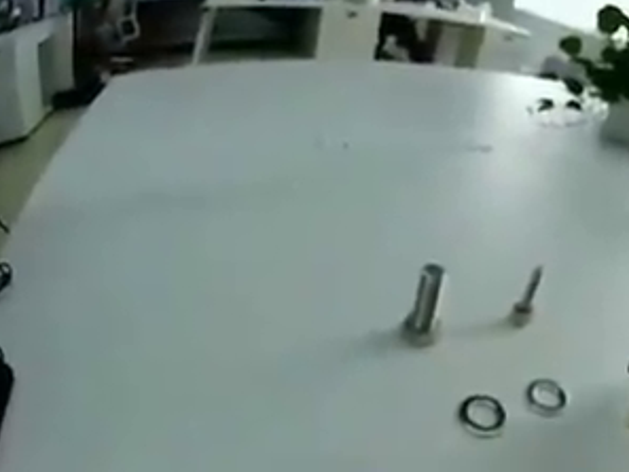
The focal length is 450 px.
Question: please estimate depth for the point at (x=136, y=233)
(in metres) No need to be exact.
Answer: I'd estimate 0.48 m.

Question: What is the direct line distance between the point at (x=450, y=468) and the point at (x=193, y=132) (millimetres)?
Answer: Best guess: 631 mm.

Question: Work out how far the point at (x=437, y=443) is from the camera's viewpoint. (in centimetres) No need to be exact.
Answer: That's 27 cm.

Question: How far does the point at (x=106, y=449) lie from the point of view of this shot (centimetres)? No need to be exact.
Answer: 27 cm from the camera.

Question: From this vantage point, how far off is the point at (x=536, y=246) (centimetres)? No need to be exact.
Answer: Roughly 47 cm from the viewpoint.

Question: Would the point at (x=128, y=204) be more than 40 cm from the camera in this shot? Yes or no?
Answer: yes

